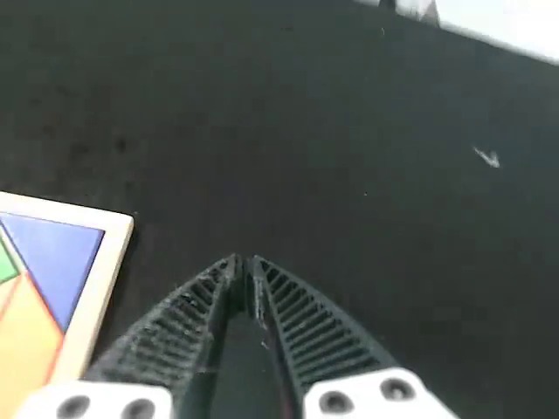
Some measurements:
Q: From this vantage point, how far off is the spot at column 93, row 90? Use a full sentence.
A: The spot at column 93, row 90 has a depth from the camera of 23.6 centimeters.
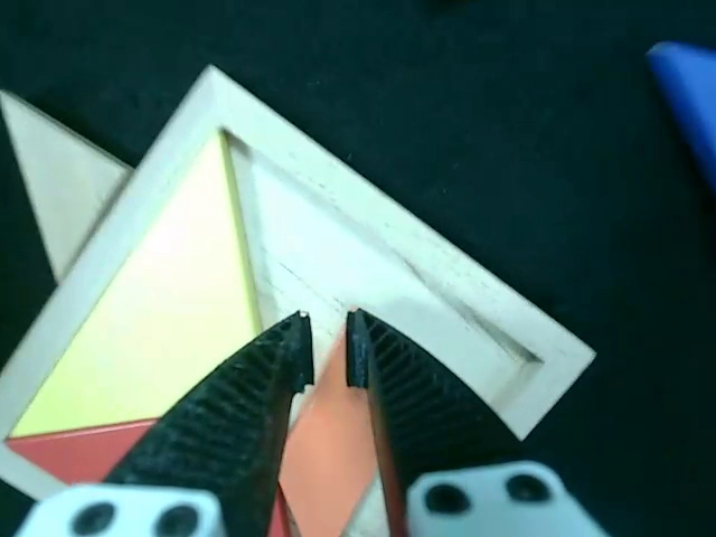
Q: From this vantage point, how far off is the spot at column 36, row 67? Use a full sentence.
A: The spot at column 36, row 67 has a depth from the camera of 12.8 centimeters.
